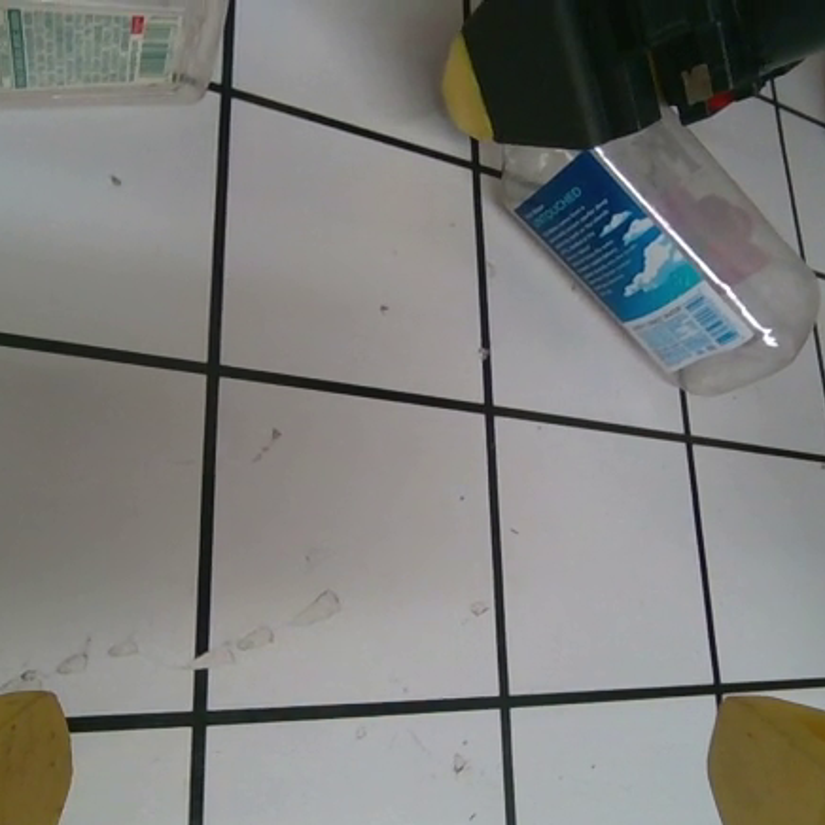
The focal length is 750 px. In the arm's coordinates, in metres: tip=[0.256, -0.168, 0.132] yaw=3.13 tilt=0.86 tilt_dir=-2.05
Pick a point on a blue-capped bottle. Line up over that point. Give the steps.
Blue-capped bottle: at (657, 256)
Going straight down, the gripper lands at: (169, 701)
Error right in the picture ≈ 0.151 m
Error up in the picture ≈ 0.152 m
Picture right, in the arm's axes = (cos(yaw), sin(yaw)) = (cos(3.13), sin(3.13)) = (-1.000, 0.012)
Picture up, in the arm's axes = (-sin(yaw), cos(yaw)) = (-0.012, -1.000)
Move = error right × picture right + error up × picture up = 0.151 × (-1.000, 0.012) + 0.152 × (-0.012, -1.000) = (-0.153, -0.150) m
Goal = tip + move = (0.256, -0.168) + (-0.153, -0.150) = (0.103, -0.318) m
Length of the move = √((-0.153)² + (-0.150)²) = 0.214 m
Lined up before moving (within 0.02 m)? 0.214 ≥ 0.02, so no
